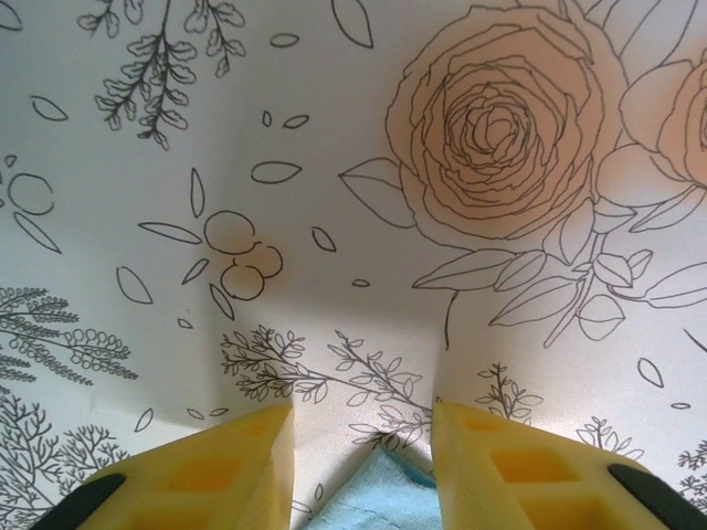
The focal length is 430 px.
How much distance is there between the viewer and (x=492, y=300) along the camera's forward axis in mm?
84

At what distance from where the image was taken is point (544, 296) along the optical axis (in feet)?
0.273

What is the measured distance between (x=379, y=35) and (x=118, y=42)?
43 millimetres

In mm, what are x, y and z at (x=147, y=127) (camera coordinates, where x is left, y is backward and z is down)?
(37, -75, -24)

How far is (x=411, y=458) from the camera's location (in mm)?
96

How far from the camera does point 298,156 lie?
0.248ft

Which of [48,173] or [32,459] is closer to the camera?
[48,173]

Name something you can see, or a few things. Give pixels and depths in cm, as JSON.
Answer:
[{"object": "bench", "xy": [333, 166], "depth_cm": 7.6}, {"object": "light-blue t-shirt", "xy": [382, 502], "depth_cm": 9.9}]

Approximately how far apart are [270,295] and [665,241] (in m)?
0.075

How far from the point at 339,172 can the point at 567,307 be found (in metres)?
0.051

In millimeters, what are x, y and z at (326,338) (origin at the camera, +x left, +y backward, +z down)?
(6, -87, 15)

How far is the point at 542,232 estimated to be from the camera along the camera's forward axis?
7.9 cm

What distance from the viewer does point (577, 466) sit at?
2.50 inches

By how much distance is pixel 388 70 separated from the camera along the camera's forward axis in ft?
0.233

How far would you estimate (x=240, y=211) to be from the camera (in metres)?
0.079
